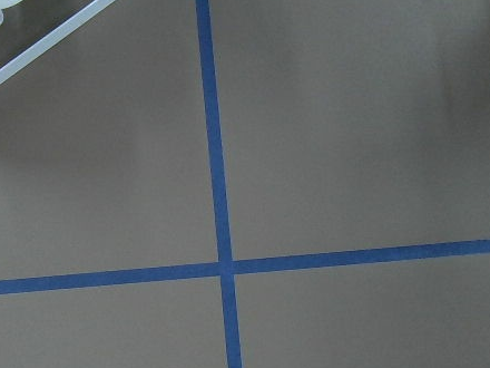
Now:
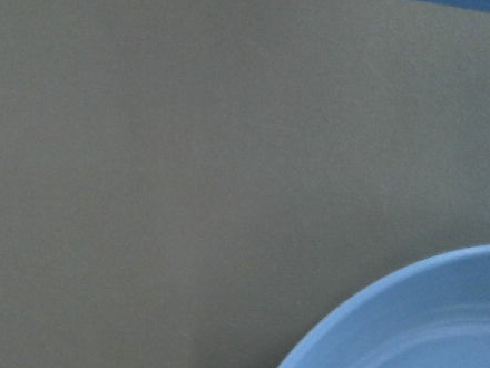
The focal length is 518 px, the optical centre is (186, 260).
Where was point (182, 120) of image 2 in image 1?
[420, 339]
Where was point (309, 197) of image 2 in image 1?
[488, 365]
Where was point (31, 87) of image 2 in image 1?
[347, 338]
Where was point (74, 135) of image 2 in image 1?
[371, 357]
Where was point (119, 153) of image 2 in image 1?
[394, 362]
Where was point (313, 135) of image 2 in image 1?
[485, 333]
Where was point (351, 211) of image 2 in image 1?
out of view
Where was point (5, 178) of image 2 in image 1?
out of view
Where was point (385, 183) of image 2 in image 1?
out of view
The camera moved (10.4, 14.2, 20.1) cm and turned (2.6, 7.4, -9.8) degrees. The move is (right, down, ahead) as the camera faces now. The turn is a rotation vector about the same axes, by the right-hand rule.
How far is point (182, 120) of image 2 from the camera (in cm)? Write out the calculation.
In image 1: (420, 339)
Lens distortion: small
Without the rotation = (420, 339) rotated by (-2.6, -7.4, 9.8) degrees = (328, 391)
Parallax in y = 391 - 120 = 271 px
Pixels from centre = 391 - 260 = 131 px
Depth = (focal length * move down - pixels from centre * move ahead) / parallax = (518 * 14.2 - 131 * 20.1) / 271 = (7355.6 - 2633.1) / 271 = 4722.5 / 271 = 17.4 cm
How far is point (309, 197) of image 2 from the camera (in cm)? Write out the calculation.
In image 1: (488, 365)
Lens distortion: small
Without the rotation = (488, 365) rotated by (-2.6, -7.4, 9.8) degrees = (385, 425)
Parallax in y = 425 - 197 = 228 px
Pixels from centre = 425 - 260 = 165 px
Depth = (focal length * move down - pixels from centre * move ahead) / parallax = (518 * 14.2 - 165 * 20.1) / 228 = (7355.6 - 3316.5) / 228 = 4039.1 / 228 = 17.7 cm
